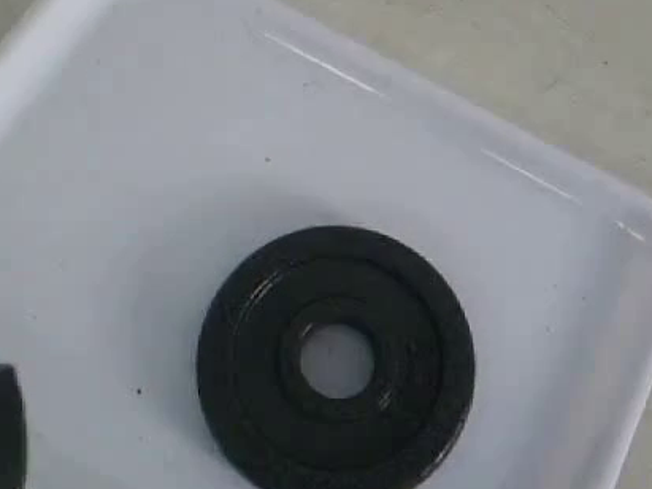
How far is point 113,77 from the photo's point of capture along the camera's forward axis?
0.998 feet

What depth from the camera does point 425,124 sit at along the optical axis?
306 mm

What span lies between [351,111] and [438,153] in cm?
3.8

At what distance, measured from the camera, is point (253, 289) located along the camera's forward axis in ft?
0.88

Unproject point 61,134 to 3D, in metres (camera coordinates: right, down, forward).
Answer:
(-0.098, -0.041, 0.296)

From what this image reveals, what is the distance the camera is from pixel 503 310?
0.28m

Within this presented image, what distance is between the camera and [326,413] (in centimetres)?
25.8

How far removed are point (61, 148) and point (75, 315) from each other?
64 millimetres

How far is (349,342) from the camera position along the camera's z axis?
0.897 ft

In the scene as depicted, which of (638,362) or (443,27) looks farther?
(443,27)

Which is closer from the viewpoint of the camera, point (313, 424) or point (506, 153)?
point (313, 424)

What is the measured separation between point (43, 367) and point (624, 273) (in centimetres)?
20.9

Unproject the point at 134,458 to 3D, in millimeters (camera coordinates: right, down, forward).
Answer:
(-62, 69, 262)

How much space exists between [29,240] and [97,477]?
8.5 centimetres

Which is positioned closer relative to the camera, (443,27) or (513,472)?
(513,472)

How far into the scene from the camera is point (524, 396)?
10.83 inches

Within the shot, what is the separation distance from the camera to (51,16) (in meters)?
0.30

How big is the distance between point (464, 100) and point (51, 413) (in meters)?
0.19

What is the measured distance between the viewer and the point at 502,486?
26.5 cm

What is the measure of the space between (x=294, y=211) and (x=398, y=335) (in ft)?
0.20

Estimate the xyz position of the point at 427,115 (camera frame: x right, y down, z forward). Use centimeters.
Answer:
(4.0, -5.1, 30.7)
